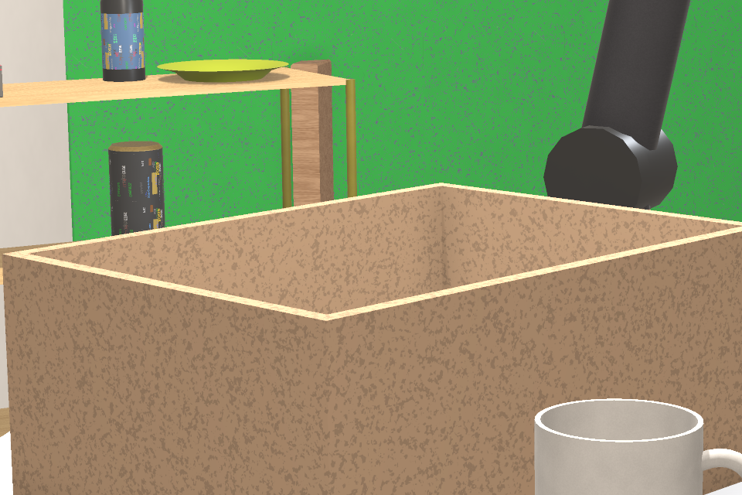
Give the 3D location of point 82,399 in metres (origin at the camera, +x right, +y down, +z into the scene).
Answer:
(-0.177, 0.093, 1.285)

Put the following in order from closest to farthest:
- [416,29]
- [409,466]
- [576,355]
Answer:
1. [409,466]
2. [576,355]
3. [416,29]

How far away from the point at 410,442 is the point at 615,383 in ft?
0.59

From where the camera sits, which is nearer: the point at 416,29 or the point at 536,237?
the point at 536,237

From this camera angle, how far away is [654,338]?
1.32 m

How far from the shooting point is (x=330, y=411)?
44.28 inches

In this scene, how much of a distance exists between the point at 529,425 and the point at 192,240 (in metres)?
0.30

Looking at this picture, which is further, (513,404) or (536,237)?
(536,237)

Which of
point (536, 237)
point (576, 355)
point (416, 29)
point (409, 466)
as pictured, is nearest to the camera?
point (409, 466)

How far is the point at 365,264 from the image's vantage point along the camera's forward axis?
60.56 inches

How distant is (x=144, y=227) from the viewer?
8.368 ft

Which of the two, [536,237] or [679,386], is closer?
[679,386]

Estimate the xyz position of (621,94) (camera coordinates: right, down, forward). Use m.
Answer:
(0.204, -0.124, 1.706)

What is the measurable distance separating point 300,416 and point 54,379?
228 mm

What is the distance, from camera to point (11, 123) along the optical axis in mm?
2930

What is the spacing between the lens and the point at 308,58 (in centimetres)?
413.0

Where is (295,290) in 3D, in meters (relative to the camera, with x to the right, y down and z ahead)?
(-0.054, 0.030, 1.492)

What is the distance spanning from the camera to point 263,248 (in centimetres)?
146.6

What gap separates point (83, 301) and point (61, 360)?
0.159 feet

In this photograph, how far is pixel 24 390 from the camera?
1.33m

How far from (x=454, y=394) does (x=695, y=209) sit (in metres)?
3.48

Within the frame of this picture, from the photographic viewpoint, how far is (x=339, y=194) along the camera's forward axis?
420.5 centimetres

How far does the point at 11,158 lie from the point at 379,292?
1.48m
